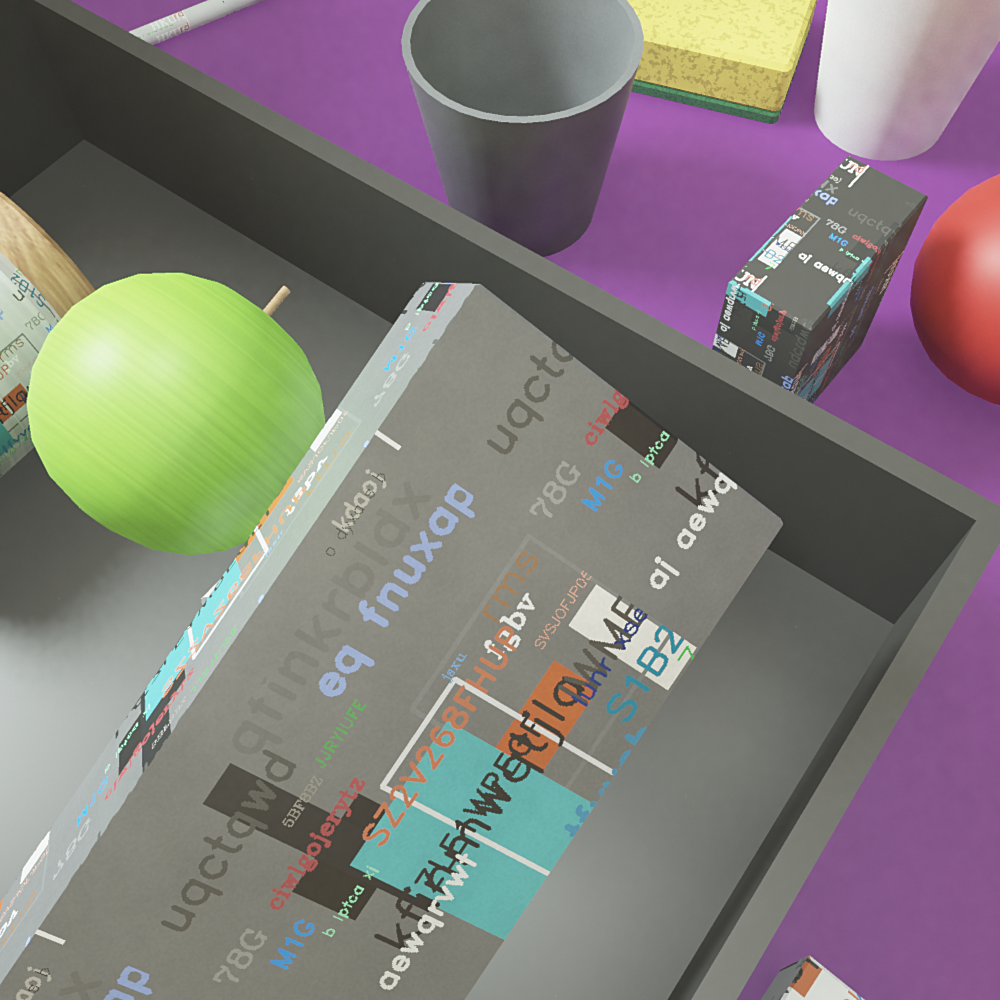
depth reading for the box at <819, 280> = 319 mm
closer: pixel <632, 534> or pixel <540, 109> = pixel <632, 534>
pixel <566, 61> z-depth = 415 mm
